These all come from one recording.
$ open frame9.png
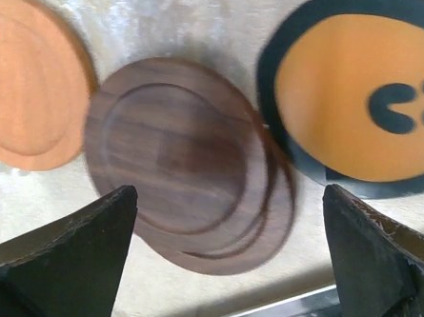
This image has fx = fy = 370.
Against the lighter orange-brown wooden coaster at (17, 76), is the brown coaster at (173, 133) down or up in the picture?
down

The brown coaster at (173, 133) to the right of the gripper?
Nope.

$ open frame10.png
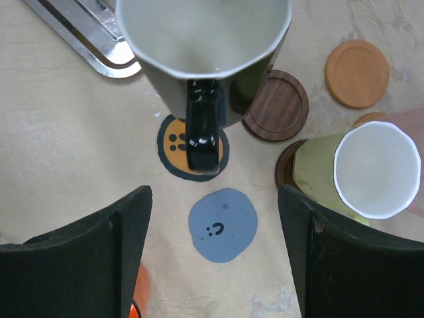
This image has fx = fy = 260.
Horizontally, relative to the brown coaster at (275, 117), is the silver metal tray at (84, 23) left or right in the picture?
left

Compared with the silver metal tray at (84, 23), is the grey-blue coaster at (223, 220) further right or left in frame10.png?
right

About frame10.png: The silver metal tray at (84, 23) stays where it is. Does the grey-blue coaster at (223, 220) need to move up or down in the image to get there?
up

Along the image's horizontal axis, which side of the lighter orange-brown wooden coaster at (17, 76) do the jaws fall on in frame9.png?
right

